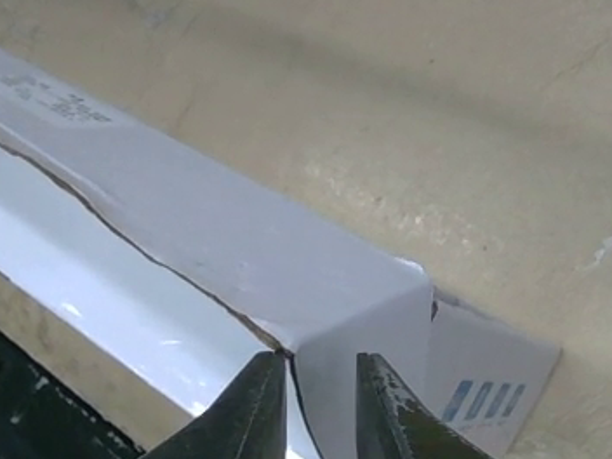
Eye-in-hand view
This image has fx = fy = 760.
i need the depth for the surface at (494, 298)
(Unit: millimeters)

389 millimeters

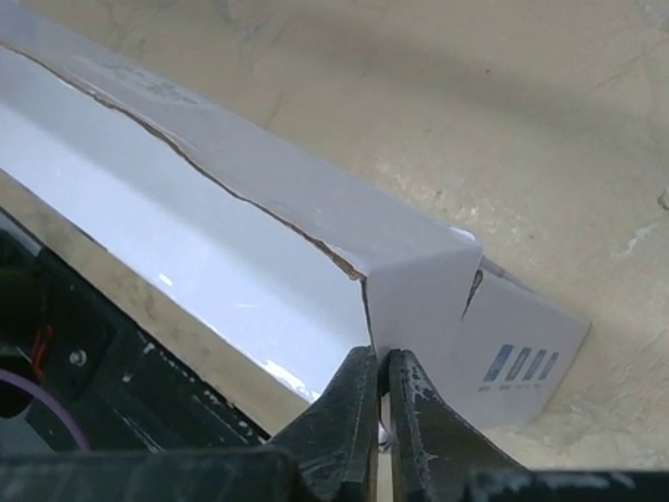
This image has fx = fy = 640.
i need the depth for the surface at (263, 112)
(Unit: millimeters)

498 millimeters

